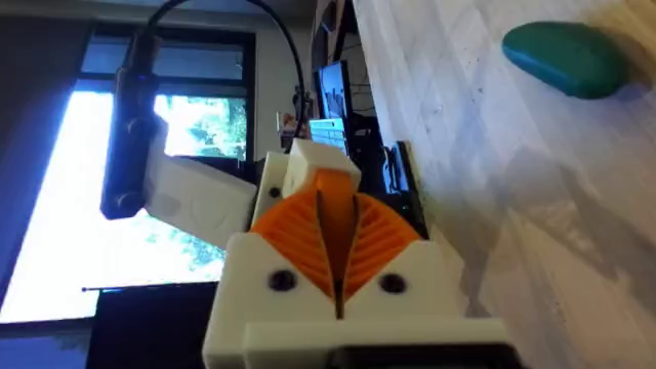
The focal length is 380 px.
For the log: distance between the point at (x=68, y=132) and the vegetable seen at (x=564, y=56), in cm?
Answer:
Somewhere around 314 cm.
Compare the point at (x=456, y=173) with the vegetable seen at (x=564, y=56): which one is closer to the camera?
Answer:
The vegetable seen at (x=564, y=56) is closer to the camera.
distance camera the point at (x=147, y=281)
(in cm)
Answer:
It's 241 cm away.
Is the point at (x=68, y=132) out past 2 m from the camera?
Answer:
Yep.
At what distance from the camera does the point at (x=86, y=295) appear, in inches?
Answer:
The point at (x=86, y=295) sits about 90 in away.
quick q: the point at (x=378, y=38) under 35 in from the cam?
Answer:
Yep.
